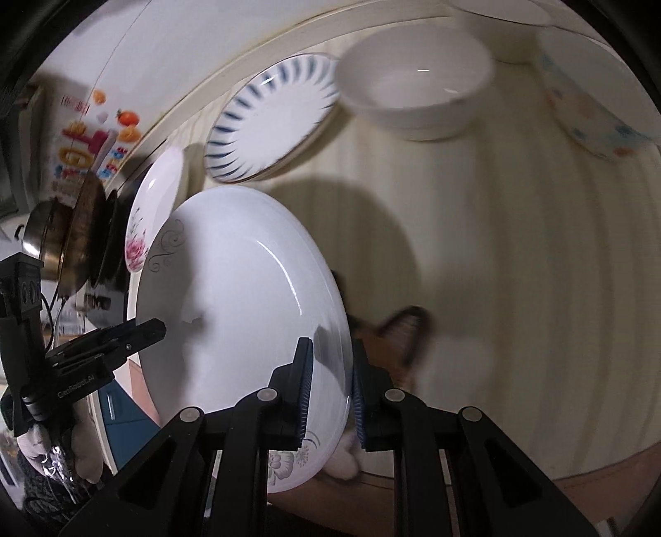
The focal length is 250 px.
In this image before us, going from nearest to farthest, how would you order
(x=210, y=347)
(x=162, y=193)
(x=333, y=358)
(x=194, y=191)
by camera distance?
(x=333, y=358) < (x=210, y=347) < (x=194, y=191) < (x=162, y=193)

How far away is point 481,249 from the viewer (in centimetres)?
12.3

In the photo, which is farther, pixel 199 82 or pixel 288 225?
pixel 199 82

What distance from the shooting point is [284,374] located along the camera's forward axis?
8.9 cm

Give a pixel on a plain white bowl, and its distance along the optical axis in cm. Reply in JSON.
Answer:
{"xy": [417, 83], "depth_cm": 15.1}

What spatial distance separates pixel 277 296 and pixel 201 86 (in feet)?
1.31

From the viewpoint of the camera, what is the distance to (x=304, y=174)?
0.619 ft

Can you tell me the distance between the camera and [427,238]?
0.14 meters

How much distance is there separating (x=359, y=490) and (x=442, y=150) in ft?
0.81

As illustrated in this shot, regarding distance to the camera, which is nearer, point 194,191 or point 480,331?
point 480,331

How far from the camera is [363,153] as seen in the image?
16.6 centimetres

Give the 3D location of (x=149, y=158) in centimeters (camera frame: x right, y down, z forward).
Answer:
(-42.4, -28.8, 43.3)

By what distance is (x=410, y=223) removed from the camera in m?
0.15

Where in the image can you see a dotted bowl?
(595, 99)

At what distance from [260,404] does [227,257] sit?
0.373ft

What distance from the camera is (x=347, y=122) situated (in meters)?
0.18

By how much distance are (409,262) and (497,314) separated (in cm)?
6.1

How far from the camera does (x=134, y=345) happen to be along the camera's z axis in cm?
15.4

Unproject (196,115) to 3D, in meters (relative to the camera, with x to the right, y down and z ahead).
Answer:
(-0.238, -0.298, 0.337)
